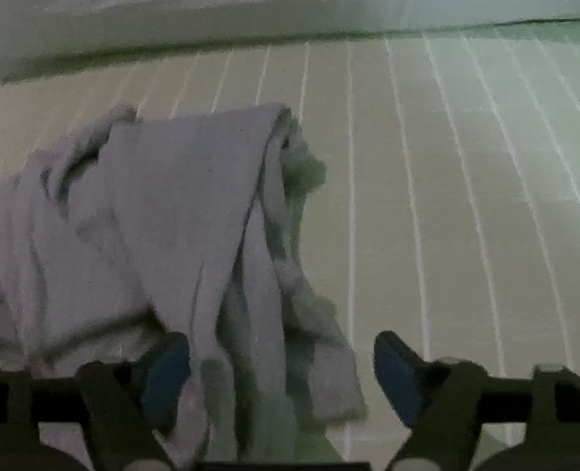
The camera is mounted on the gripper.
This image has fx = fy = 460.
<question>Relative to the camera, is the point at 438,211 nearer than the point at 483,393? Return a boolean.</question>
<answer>False</answer>
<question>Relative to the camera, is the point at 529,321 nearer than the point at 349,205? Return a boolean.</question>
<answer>True</answer>
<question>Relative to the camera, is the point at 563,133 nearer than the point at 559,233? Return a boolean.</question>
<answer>False</answer>
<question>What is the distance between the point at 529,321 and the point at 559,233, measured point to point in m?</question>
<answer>0.059 m</answer>
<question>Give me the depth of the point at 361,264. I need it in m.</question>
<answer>0.228 m</answer>
